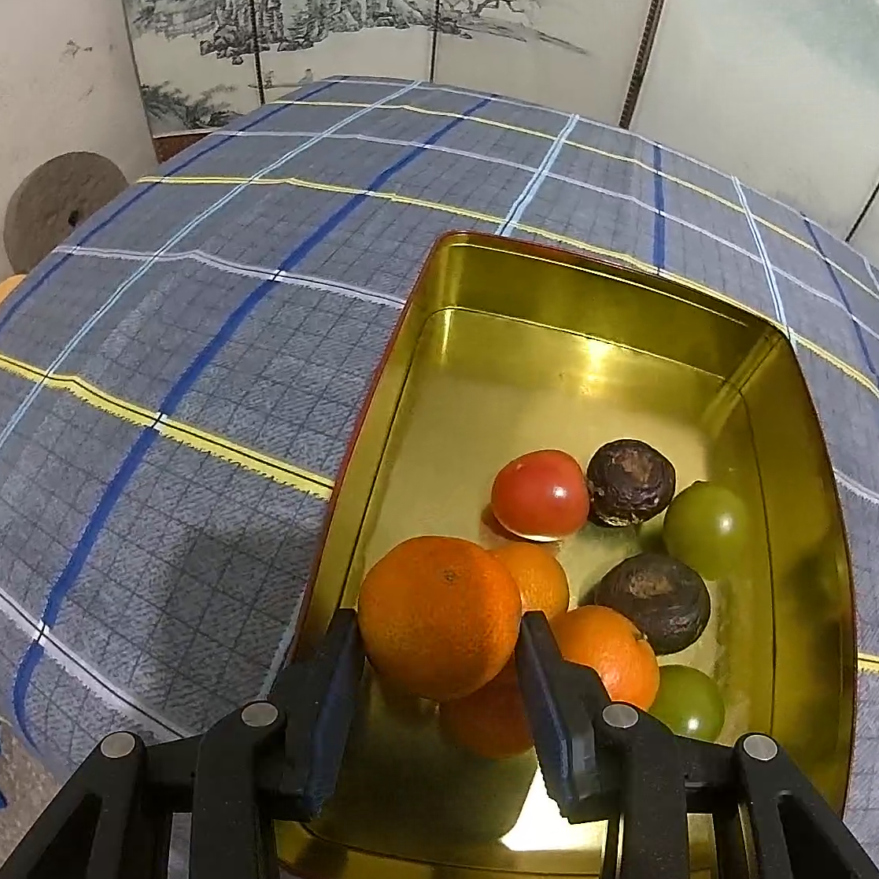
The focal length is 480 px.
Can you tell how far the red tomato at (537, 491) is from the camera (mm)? 157
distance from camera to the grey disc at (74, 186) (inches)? 35
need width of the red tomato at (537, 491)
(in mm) 33
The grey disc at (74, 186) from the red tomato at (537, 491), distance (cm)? 160
